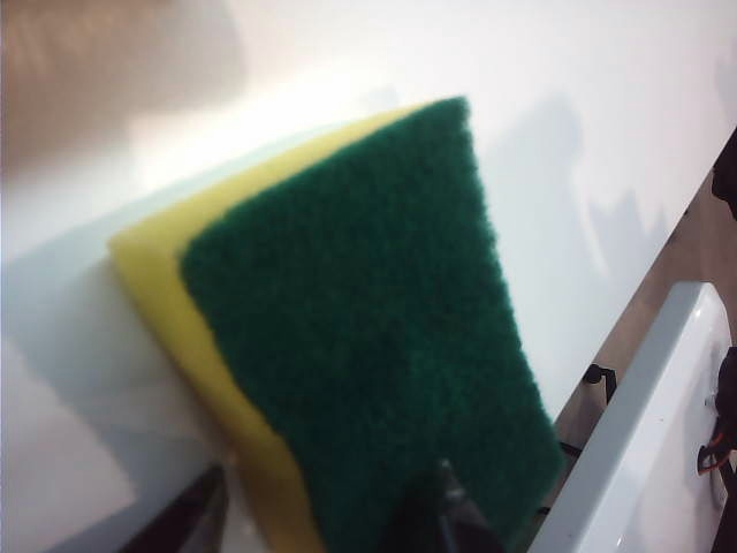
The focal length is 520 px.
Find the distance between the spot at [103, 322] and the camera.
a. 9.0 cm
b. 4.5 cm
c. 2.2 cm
a.
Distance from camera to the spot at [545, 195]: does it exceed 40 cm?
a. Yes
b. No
b.
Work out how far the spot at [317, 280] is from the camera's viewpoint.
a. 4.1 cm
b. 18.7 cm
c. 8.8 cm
c.
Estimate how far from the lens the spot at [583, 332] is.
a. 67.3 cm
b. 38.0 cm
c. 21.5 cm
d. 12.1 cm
c.
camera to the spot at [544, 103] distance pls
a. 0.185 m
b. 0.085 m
a.
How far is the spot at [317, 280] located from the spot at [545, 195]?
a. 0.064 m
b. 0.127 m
b.
